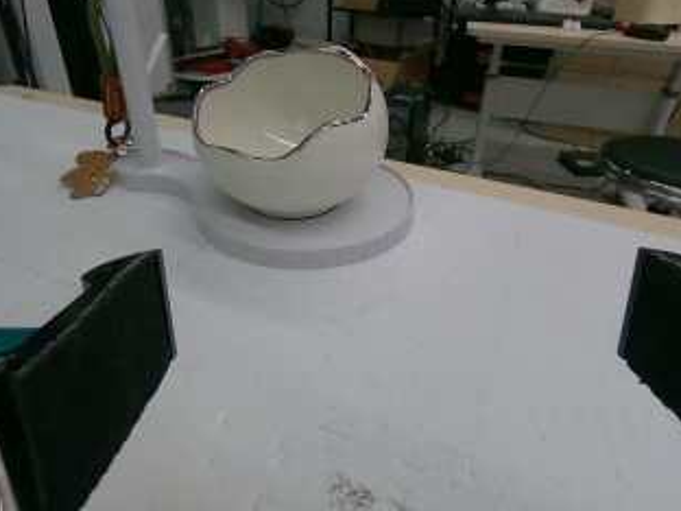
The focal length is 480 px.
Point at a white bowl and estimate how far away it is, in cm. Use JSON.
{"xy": [291, 125], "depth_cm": 37.3}
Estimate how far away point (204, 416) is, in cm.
21.2
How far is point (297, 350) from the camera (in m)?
0.248
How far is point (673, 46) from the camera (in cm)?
122.8
